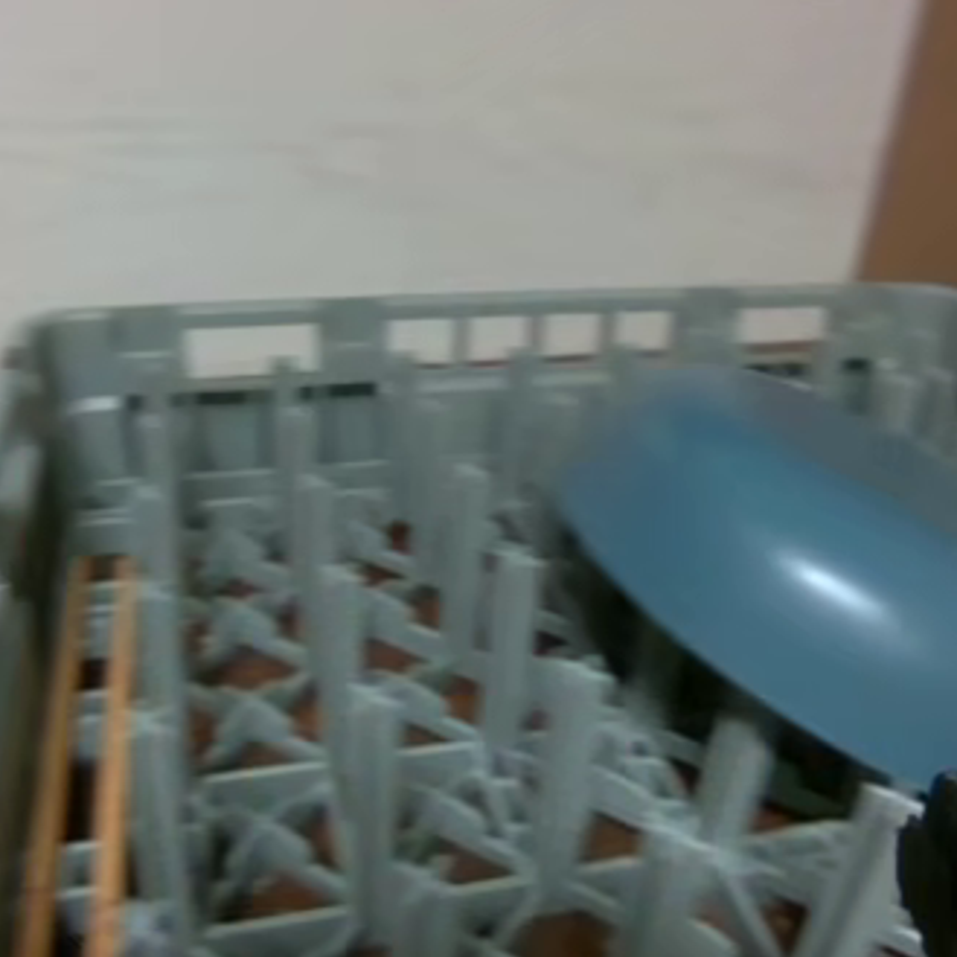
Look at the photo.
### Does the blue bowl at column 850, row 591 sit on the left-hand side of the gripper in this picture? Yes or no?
No

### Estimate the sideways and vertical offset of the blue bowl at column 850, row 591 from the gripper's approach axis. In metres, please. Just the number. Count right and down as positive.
0.104, 0.043

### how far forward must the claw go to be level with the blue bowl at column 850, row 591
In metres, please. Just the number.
0.134

